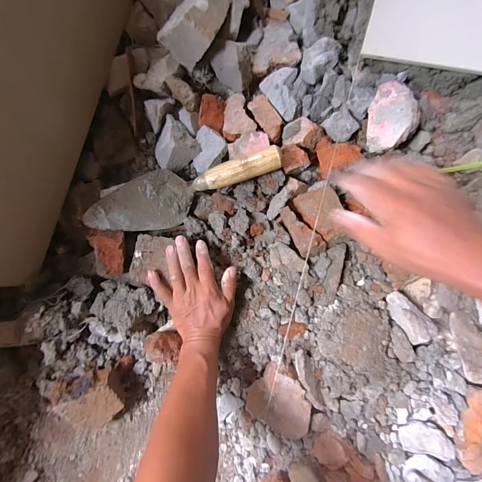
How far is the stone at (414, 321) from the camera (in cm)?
41.0
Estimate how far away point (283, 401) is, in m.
0.414
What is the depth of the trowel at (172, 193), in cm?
45.2
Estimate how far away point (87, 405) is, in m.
0.405
